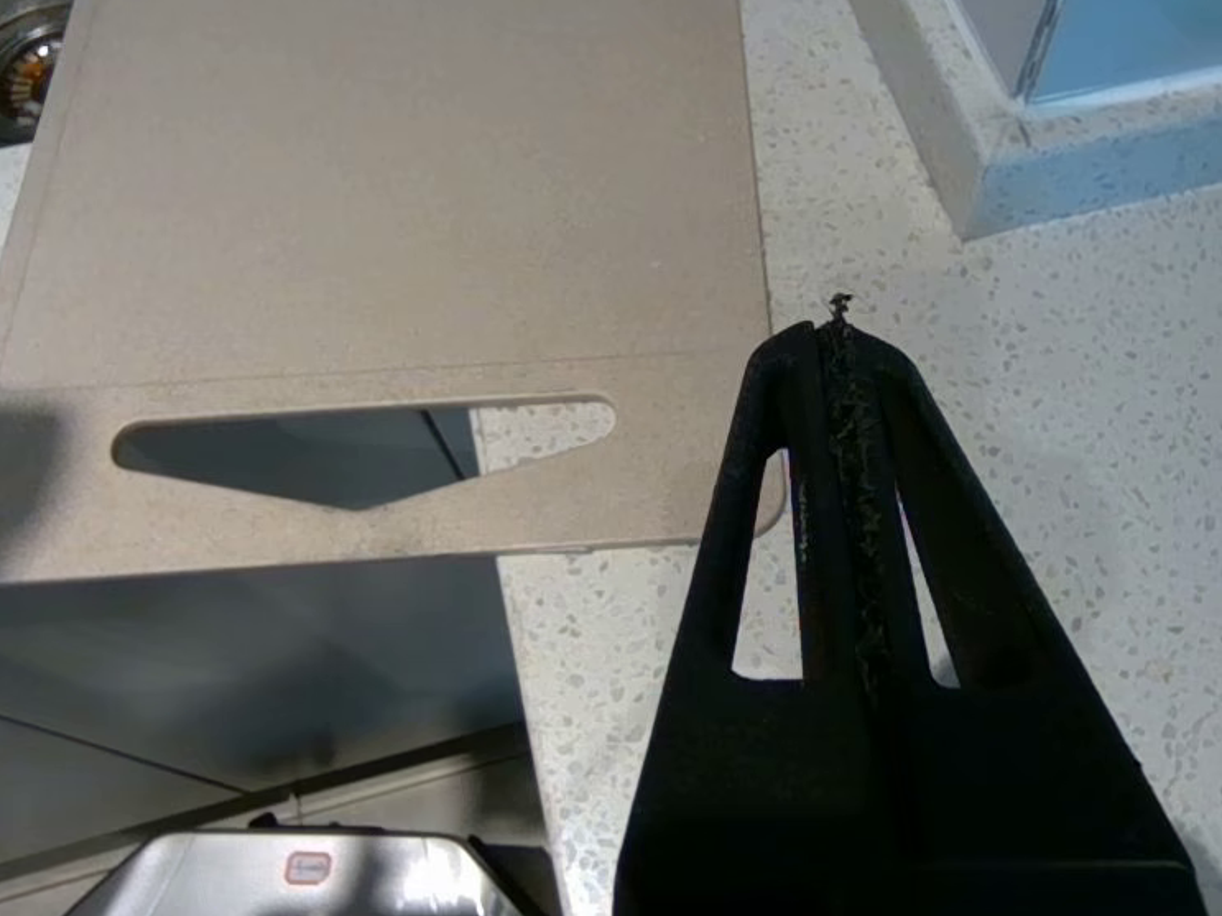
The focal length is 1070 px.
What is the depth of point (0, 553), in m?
0.310
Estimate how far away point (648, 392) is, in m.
0.335
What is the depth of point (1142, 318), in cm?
35.1
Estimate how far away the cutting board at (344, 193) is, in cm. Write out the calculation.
Real size ≈ 25.6 cm
Edges: (22, 193), (754, 193)
Size in the image = 754 − 22 = 732 px
Depth = focal length × real size ÷ size in the image = 1070 × 25.6 ÷ 732 = 37.4 cm
